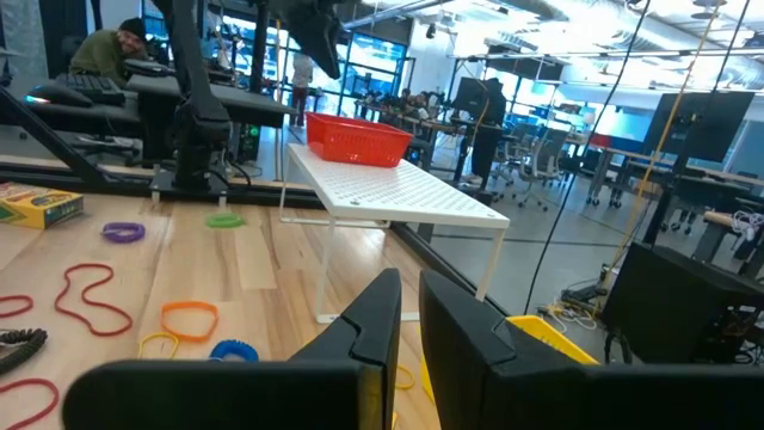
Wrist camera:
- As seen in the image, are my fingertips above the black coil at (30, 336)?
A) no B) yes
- B)
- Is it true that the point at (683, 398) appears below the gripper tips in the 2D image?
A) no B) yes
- B)
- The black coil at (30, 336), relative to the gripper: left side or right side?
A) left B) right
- A)
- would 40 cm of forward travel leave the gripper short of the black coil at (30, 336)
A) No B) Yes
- A)
